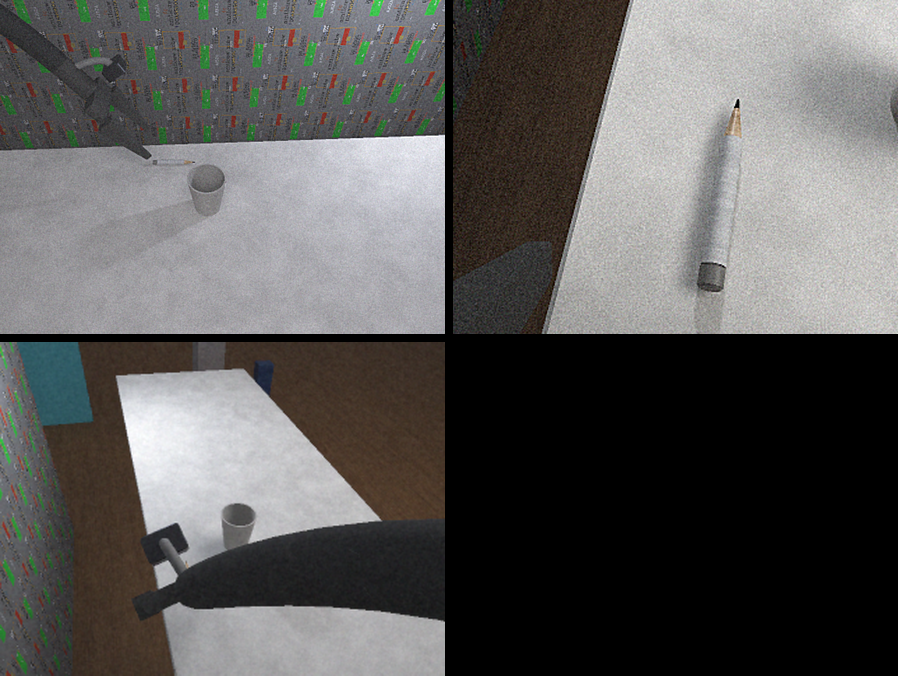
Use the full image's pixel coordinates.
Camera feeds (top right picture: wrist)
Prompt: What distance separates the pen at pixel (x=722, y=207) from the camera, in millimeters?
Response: 213 millimeters

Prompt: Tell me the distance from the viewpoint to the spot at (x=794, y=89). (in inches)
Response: 10.3 inches

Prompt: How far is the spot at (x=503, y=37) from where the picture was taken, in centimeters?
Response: 116.9 centimeters

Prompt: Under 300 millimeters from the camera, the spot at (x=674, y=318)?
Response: yes

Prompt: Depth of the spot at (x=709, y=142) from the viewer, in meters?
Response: 0.237 meters

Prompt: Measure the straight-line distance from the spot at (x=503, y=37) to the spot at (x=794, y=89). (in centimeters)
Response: 105.9 centimeters

